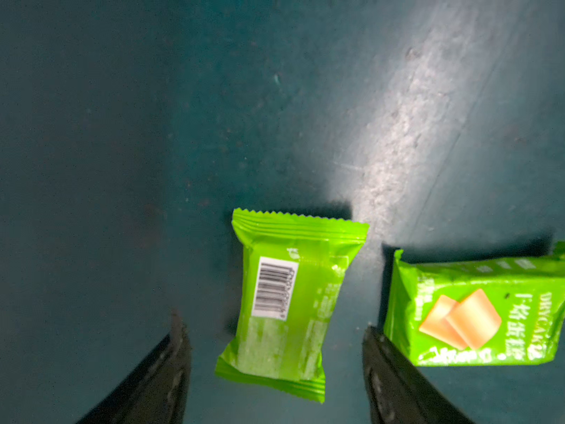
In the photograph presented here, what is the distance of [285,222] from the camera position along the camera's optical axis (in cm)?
9.6

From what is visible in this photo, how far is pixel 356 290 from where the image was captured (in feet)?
0.381

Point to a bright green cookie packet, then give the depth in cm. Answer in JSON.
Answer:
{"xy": [286, 300], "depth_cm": 9.5}

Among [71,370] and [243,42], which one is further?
[71,370]

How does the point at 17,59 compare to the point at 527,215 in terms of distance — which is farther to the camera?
the point at 527,215

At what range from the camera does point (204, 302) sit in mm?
116

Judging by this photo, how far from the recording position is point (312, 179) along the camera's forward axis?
0.317ft

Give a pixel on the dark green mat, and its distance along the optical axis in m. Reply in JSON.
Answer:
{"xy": [125, 147], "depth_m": 0.090}

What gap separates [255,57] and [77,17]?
2.35 inches

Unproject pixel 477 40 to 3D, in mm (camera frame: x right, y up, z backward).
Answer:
(67, 55, -81)

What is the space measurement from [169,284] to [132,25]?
97 millimetres

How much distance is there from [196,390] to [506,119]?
0.627ft

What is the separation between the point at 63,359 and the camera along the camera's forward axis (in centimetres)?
12.7

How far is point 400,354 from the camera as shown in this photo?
8.3 cm

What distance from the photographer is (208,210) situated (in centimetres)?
10.0

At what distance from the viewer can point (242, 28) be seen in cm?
7.8

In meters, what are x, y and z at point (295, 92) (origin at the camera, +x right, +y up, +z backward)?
(0.005, 0.041, -0.085)

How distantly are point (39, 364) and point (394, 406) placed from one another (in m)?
0.176

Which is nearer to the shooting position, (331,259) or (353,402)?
(331,259)
